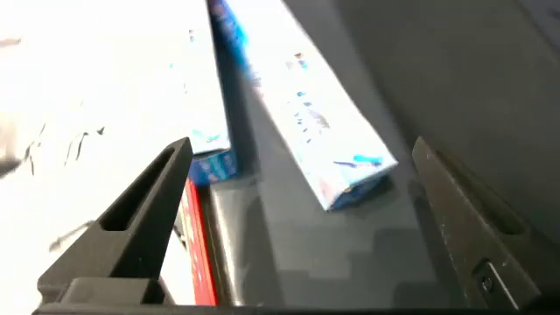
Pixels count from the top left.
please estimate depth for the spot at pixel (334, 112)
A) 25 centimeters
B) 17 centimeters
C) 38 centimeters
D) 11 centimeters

B

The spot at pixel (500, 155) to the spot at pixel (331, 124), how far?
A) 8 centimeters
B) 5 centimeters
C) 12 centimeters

C

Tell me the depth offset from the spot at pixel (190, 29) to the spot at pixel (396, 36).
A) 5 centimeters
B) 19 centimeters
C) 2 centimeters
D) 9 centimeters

A

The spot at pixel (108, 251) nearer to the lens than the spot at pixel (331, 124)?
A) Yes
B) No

A

